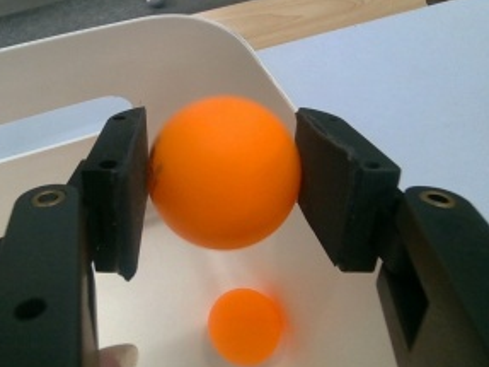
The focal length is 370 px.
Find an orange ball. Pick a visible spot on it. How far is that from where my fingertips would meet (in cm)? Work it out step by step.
Where the fingertips would meet: pixel (213, 154), depth ≈ 10.8 cm
Orange ball: pixel (246, 323), depth ≈ 21.3 cm
Ahead = object depth - fingertip depth = 21.3 - 10.8 = 10.5 cm
Right of the fingertips ≈ 2.3 cm
Down from the fingertips ≈ 9.3 cm
Distance = √(ahead² + right² + down²) = √(10.5² + 2.3² + 9.3²) = 14.2 cm
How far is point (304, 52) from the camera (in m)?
0.355
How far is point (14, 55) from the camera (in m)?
0.145
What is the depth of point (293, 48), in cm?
35.8
